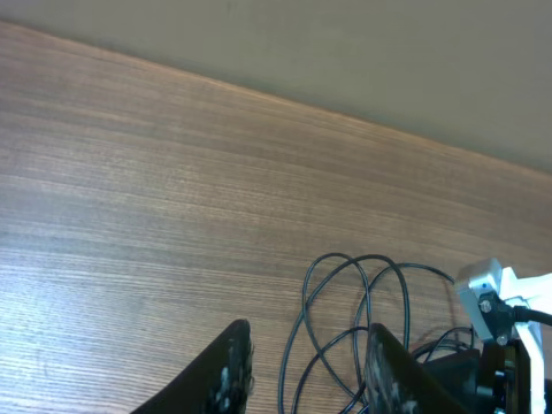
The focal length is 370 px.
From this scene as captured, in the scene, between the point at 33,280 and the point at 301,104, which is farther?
the point at 301,104

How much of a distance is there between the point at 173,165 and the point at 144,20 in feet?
0.555

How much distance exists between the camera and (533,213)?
0.485 meters

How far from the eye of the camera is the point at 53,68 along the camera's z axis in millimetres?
443

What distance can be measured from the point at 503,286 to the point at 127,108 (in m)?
0.412

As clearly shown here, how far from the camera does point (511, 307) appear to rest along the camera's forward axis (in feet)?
0.623

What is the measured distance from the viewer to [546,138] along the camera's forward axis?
1.597ft

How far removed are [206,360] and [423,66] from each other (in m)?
0.444

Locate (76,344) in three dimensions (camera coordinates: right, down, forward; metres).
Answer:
(-0.164, 0.114, 0.324)

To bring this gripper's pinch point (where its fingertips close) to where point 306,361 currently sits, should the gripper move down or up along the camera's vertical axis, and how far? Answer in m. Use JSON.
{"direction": "down", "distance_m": 0.111}

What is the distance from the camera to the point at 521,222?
1.554ft

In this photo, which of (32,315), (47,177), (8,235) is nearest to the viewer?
(32,315)

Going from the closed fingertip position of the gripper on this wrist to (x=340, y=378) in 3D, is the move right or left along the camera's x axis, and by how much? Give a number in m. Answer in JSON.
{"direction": "right", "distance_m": 0.053}

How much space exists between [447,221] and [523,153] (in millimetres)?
191

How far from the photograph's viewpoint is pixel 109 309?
340 millimetres

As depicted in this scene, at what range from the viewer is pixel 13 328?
32.2 centimetres

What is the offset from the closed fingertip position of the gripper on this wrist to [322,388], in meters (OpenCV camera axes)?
(0.035, 0.133, 0.245)

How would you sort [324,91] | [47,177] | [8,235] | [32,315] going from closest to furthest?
[32,315] → [8,235] → [47,177] → [324,91]

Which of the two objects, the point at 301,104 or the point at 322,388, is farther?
the point at 301,104

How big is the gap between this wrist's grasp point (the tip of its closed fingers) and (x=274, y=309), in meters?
0.278

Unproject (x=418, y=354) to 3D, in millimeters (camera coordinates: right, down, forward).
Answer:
(146, 152, 369)

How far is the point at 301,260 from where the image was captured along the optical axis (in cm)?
39.3

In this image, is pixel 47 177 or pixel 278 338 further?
pixel 47 177

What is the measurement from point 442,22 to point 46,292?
17.99 inches

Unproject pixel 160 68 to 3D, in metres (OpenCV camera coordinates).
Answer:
(-0.141, -0.170, 0.473)

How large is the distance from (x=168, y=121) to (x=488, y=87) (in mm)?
386

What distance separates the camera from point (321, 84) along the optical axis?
47.3 centimetres
